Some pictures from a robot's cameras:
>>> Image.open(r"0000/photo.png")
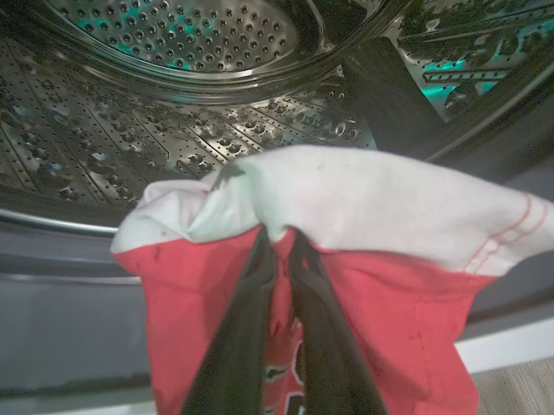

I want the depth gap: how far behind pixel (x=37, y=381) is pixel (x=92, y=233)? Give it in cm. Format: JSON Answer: {"estimate_cm": 5.1}
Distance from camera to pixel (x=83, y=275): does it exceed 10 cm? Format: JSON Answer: {"estimate": true}
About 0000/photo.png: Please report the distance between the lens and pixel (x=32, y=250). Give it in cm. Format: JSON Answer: {"estimate_cm": 14.8}
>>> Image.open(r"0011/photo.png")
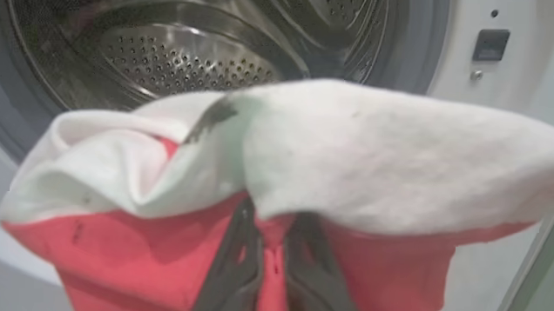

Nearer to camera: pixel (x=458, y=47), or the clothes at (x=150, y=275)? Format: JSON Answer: {"estimate": "clothes at (x=150, y=275)"}
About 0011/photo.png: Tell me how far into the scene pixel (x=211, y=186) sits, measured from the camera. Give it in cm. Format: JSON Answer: {"estimate_cm": 9.7}
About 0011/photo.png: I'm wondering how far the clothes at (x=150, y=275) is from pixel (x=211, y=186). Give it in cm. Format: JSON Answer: {"estimate_cm": 2.7}
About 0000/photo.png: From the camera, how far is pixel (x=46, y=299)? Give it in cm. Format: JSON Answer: {"estimate_cm": 13.7}
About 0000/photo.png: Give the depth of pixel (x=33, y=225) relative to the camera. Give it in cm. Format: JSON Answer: {"estimate_cm": 15.6}
